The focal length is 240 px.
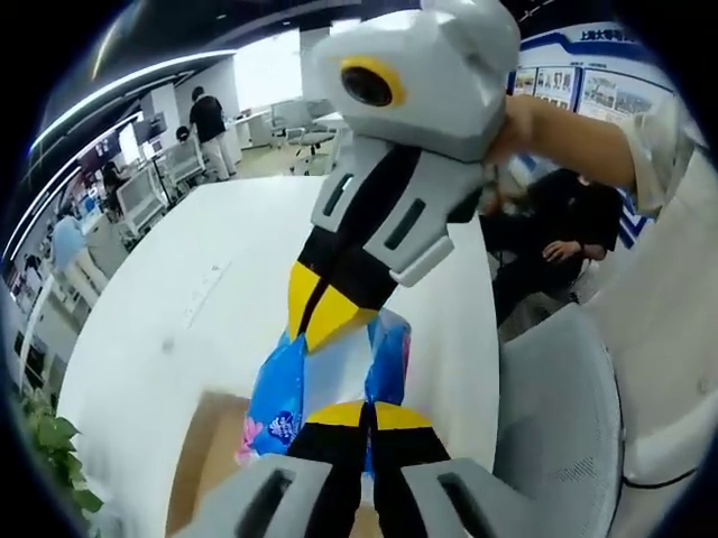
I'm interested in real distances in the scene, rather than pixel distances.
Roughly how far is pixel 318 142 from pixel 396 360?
2.849m

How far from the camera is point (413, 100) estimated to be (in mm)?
63

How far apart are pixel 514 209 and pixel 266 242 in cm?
111.2

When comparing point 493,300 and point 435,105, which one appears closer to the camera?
point 435,105

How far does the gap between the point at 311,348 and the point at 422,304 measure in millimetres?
310

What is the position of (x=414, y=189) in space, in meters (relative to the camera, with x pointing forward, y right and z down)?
(0.098, 0.020, -0.047)

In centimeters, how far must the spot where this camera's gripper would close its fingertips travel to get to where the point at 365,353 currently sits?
1.7

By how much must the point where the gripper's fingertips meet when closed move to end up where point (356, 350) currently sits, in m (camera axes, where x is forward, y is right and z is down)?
(0.006, -0.005, -0.018)

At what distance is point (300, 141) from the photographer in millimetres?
2258

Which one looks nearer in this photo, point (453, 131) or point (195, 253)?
point (453, 131)

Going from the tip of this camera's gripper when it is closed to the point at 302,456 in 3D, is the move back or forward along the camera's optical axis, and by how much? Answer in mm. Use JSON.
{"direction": "back", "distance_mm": 65}

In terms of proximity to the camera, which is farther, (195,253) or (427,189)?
(195,253)

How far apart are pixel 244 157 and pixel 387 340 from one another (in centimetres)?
451.6

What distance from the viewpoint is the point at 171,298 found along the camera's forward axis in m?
0.410

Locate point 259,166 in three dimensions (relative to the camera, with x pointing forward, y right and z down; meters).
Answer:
(2.828, -1.614, -1.854)

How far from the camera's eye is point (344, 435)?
74mm

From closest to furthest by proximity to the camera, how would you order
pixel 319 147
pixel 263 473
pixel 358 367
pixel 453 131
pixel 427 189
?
1. pixel 263 473
2. pixel 453 131
3. pixel 427 189
4. pixel 358 367
5. pixel 319 147

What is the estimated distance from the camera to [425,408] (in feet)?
0.960

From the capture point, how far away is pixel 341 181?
0.117 metres

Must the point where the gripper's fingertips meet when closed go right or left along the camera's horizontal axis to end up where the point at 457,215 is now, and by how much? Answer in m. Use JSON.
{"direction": "right", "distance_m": 0.045}

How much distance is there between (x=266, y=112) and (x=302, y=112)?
40.97 inches

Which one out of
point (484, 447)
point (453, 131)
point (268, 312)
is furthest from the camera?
point (268, 312)

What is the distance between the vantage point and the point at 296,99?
10.062ft

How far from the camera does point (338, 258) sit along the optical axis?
116mm

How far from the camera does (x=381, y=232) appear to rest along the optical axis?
0.104 m

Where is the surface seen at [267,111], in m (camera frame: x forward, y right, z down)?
(3.086, -1.886, -3.344)

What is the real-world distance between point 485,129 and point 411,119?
0.029 metres
